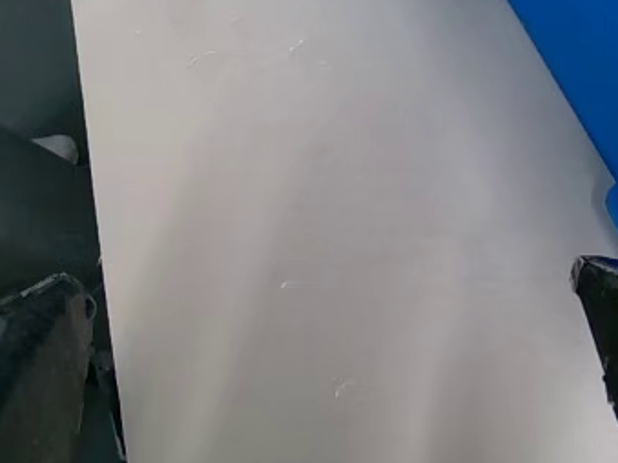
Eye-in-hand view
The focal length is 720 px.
Query: The point at 432,460 — depth?
Result: 6.6 inches.
Query: How far off is the point at 360,183 from the point at 325,332?
Result: 1.9 inches.
Query: Looking at this photo, what's the depth of the point at 325,332?
Result: 7.4 inches.
Query: Which one is closer to the lens, the point at 186,119 or the point at 400,449, in this image?
Result: The point at 400,449.
Query: Distance of the point at 259,185 from the lens?
Result: 8.3 inches.
Query: What distance is the point at 360,183 from the camera at?
Result: 8.3 inches.
Query: How far off is the point at 4,312 from whoever took this picture?
Result: 2.9 inches.
